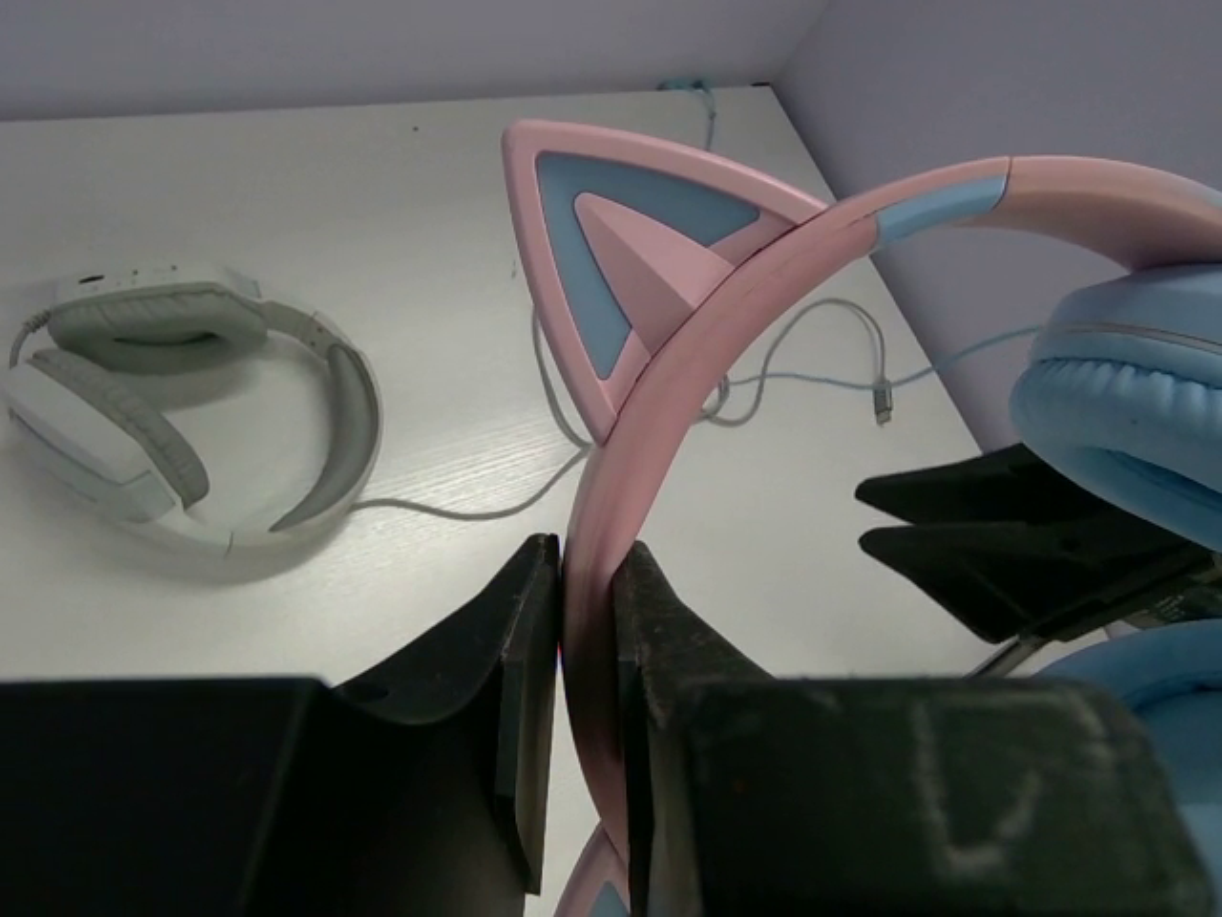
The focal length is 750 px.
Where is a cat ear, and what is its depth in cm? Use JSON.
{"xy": [634, 224], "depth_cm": 11.8}
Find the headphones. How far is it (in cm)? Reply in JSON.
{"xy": [163, 319], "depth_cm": 43.9}
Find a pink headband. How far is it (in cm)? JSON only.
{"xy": [715, 295], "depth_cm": 11.9}
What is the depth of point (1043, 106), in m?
0.699
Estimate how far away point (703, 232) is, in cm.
11.9
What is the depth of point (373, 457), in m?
0.504
